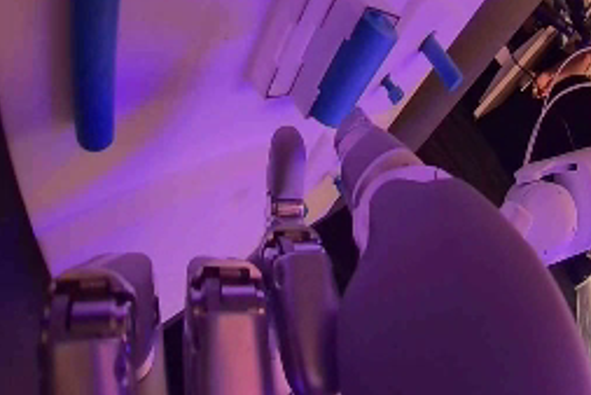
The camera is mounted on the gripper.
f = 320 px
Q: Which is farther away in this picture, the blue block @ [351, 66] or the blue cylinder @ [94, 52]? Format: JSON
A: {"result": "blue block"}
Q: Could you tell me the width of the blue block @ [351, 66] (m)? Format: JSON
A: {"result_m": 0.023}
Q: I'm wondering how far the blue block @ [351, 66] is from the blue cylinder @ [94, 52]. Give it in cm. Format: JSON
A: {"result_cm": 11.9}
